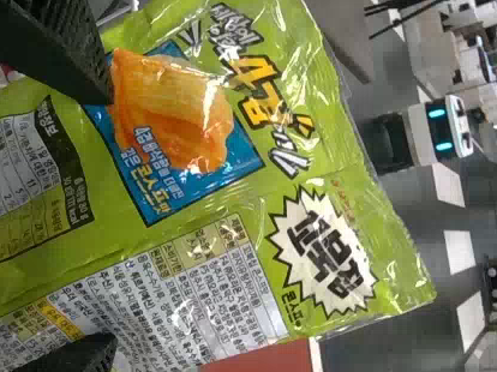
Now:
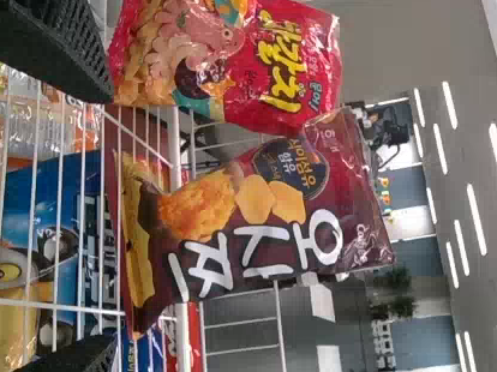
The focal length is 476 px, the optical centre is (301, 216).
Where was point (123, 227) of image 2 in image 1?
out of view
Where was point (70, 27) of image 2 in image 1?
on the gripper
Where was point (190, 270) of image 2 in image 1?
out of view
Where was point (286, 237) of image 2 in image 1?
out of view
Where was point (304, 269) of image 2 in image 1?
out of view
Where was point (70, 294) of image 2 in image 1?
out of view
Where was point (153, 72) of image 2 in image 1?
out of view
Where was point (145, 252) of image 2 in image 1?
out of view
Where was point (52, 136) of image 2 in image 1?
out of view
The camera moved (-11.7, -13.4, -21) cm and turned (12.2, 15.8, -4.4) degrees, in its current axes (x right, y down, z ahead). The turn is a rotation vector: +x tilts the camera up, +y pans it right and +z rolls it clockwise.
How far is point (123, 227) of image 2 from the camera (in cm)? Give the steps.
Match in image 1: out of view, so can't triangulate
Depth: about 38.2 cm
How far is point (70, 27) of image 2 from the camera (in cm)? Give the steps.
Match in image 1: it moves with the camera, so can't triangulate
Depth: about 12.2 cm
